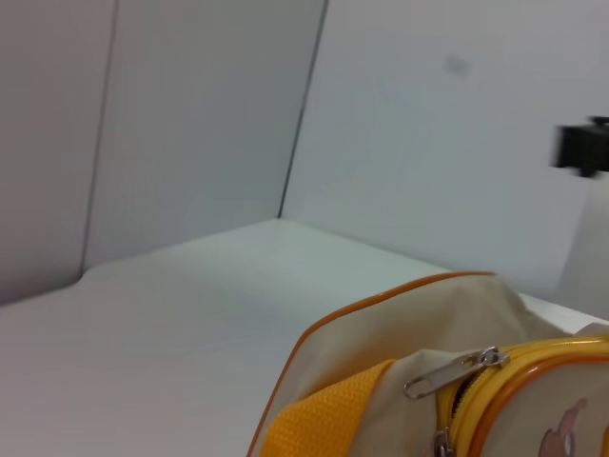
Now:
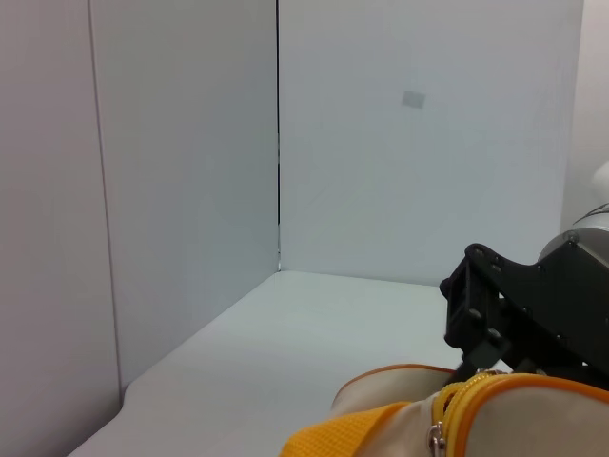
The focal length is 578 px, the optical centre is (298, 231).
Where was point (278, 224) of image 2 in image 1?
[287, 170]
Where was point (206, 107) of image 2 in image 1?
[237, 14]
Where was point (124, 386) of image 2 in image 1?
[86, 265]
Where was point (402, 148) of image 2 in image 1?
[431, 114]
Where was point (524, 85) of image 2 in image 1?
[572, 71]
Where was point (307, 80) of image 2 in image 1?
[349, 25]
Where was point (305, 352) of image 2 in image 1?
[281, 285]
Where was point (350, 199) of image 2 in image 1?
[366, 158]
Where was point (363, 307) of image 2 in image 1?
[352, 264]
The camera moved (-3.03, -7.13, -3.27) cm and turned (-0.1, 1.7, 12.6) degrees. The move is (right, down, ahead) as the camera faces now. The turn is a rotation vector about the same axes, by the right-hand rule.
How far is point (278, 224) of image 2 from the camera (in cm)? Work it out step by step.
In image 1: (287, 170)
Lens distortion: small
Corrected for the turn = (287, 170) rotated by (0.1, -1.7, -12.6) degrees = (257, 175)
Shift in y = 175 − 224 = -49 px
Pixels from centre = 175 − 231 = -56 px
Depth = (focal length × move down − pixels from centre × move ahead) / shift = (578 × (-7.13) − (-56) × (-3.27)) / (-49) = (-4121.14 − 183.12) / (-49) = -4304.26 / (-49) = 87.8 cm
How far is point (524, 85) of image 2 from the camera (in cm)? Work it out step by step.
In image 1: (572, 71)
Lens distortion: small
Corrected for the turn = (572, 71) rotated by (0.1, -1.7, -12.6) degrees = (511, 19)
Shift in y = 19 − 85 = -66 px
Pixels from centre = 19 − 231 = -212 px
Depth = (focal length × move down − pixels from centre × move ahead) / shift = (578 × (-7.13) − (-212) × (-3.27)) / (-66) = (-4121.14 − 693.24) / (-66) = -4814.38 / (-66) = 72.9 cm
